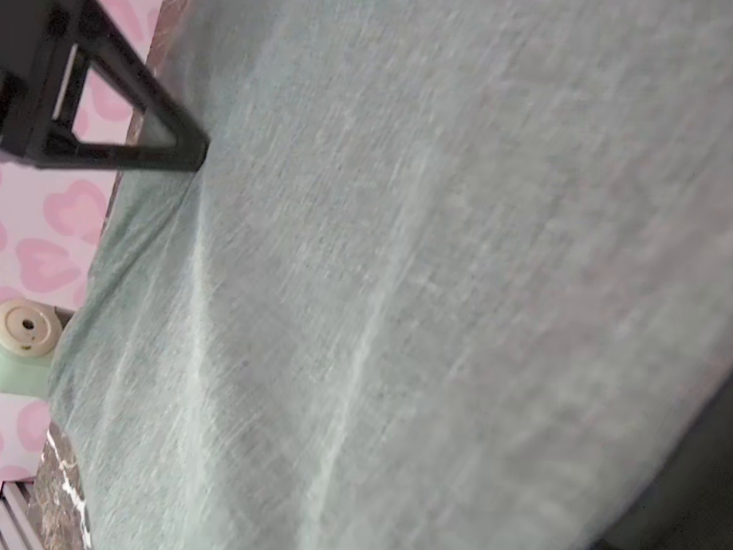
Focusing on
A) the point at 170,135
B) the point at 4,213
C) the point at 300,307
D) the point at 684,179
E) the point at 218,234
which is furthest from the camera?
the point at 4,213

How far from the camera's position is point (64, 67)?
200 millimetres

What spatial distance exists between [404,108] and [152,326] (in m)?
0.158

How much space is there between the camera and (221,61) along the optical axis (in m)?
0.263

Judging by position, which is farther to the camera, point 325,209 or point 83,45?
point 83,45

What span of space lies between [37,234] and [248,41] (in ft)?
1.412

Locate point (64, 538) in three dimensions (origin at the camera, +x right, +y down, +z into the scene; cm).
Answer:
(-25.9, 20.9, 41.8)

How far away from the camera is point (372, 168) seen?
134mm

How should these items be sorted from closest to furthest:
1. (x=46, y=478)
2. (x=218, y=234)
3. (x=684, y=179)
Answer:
(x=684, y=179) → (x=218, y=234) → (x=46, y=478)

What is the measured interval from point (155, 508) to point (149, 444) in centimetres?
2.6

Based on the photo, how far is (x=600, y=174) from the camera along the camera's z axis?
7.6 centimetres

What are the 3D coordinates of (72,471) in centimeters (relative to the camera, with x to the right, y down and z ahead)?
(-25.7, 16.0, 43.6)

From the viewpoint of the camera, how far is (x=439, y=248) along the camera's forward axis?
9.5cm

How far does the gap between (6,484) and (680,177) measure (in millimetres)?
677

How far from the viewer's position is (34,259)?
0.552 meters

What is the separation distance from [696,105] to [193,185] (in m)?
0.212

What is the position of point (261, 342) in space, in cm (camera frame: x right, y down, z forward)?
(-3.1, 1.9, 15.2)

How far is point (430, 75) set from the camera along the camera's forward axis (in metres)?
0.124

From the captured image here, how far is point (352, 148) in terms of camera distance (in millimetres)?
148

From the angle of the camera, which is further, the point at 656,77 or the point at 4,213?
the point at 4,213

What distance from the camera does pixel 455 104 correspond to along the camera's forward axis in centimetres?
11.0

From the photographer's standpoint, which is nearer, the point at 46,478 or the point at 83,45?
the point at 83,45

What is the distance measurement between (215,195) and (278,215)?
6.0 cm
